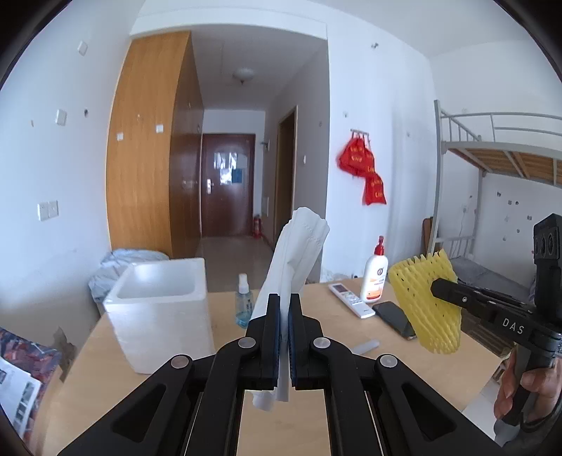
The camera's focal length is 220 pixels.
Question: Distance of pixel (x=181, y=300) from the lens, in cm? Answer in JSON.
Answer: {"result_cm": 28.0}

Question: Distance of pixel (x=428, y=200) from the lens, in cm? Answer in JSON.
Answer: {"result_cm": 209.9}

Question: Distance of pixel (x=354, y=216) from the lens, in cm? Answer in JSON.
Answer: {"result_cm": 184.9}

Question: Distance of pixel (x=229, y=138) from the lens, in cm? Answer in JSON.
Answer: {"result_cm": 368.1}

